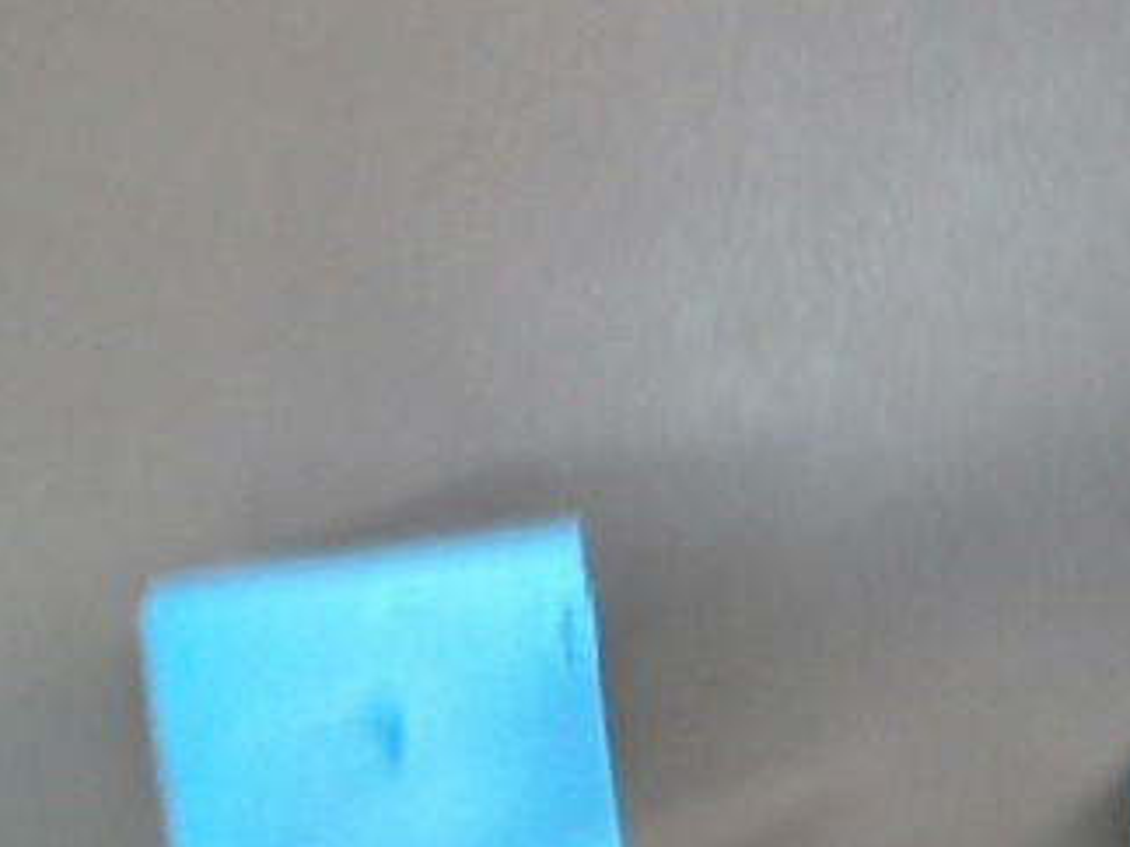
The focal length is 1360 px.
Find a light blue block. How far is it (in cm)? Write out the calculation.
Location: (379, 733)
Endpoints: (165, 805), (605, 742)
Apparent span = √((605 − 165)² + (805 − 742)²) = 444 px
Physical span ≈ 5.9 cm
Distance = focal length × physical span ÷ apparent span = 1360 × 5.9 ÷ 444 = 18.1 cm
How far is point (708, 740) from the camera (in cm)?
24.4
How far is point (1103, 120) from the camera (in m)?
0.250
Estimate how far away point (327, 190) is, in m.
0.241
